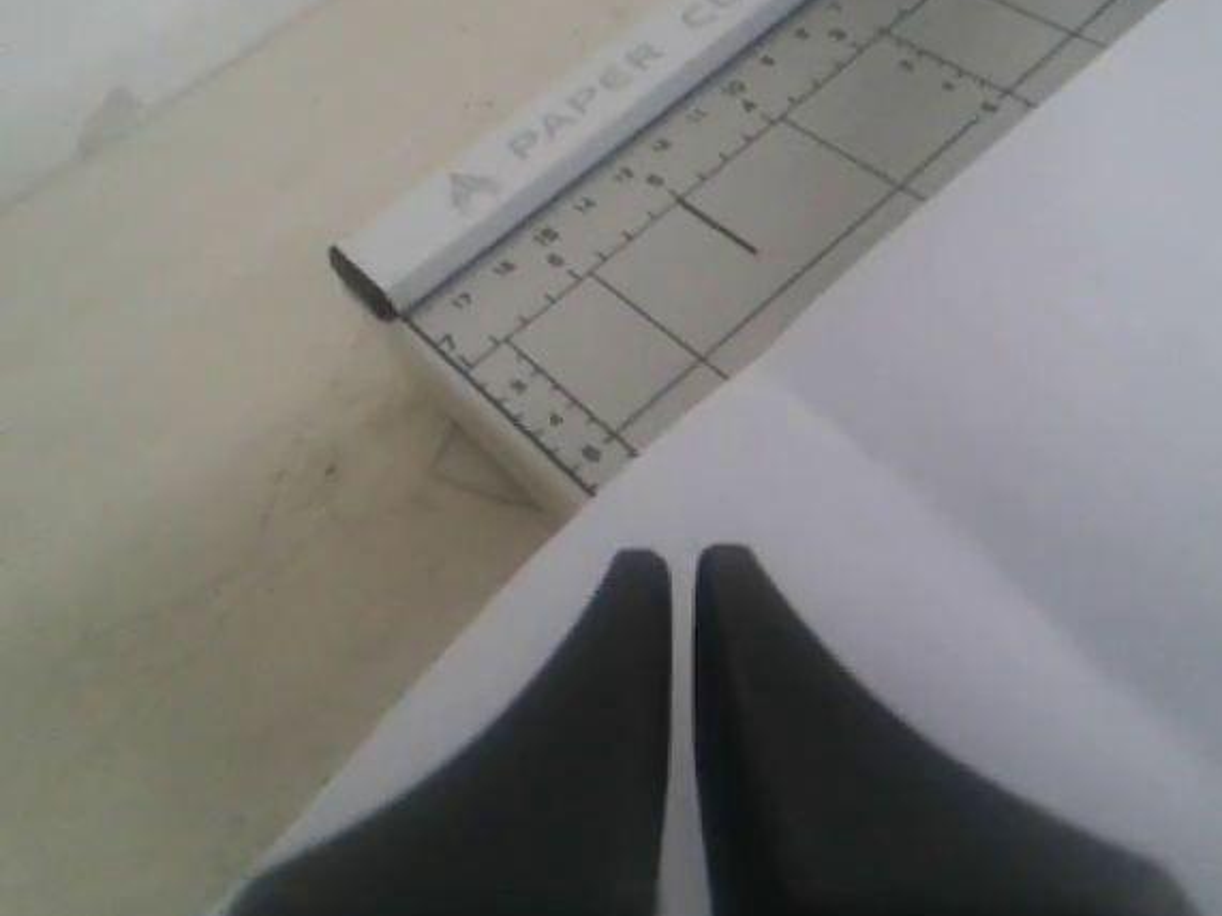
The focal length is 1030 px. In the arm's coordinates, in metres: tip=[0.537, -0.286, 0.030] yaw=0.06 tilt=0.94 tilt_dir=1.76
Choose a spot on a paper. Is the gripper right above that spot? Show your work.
Paper: at (1049, 467)
Spot straight below the gripper: (694, 695)
Gap right in the picture: about 0.053 m
Gap up in the picture: about 0.031 m
Picture right, in the arm's axes = (cos(yaw), sin(yaw)) = (cos(0.06), sin(0.06)) = (0.998, 0.060)
Picture up, in the arm's axes = (-sin(yaw), cos(yaw)) = (-0.060, 0.998)
Move = gap right * picture right + gap up * picture up = 0.053 * (0.998, 0.060) + 0.031 * (-0.060, 0.998) = (0.051, 0.034) m
Goal = tip + move = (0.537, -0.286) + (0.051, 0.034) = (0.588, -0.252) m
Length of the move = sqrt(0.051^2 + 0.034^2) = 0.061 m
Lined up (within 0.02 m)? 0.061 >= 0.02, so no
